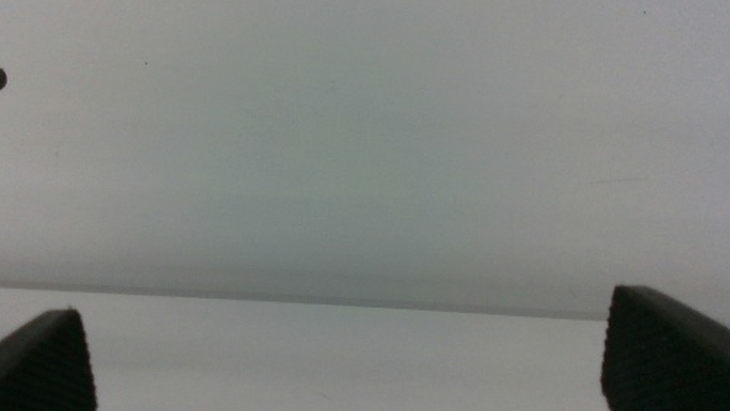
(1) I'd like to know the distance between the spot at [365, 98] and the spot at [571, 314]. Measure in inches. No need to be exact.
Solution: 13 in
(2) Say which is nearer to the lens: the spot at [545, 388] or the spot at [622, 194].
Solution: the spot at [545, 388]
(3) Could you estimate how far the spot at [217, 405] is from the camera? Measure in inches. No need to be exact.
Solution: 19 in
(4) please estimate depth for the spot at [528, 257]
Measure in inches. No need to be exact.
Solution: 28 in
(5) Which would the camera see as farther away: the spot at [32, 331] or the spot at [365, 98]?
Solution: the spot at [365, 98]
